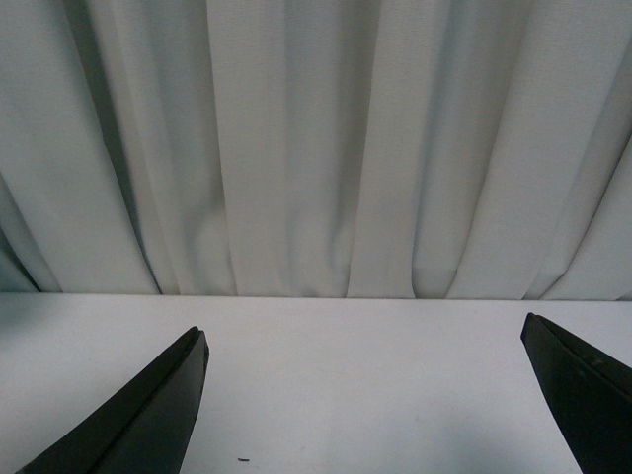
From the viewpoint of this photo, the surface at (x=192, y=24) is 33.9 centimeters away.
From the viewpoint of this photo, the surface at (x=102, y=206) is 44.1 centimeters away.
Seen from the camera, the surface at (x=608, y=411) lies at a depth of 7.4 centimeters.
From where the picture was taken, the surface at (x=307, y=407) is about 38.2 centimeters away.
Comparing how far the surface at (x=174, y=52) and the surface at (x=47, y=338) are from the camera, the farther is the surface at (x=47, y=338).
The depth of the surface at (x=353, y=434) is 35.6 centimeters.
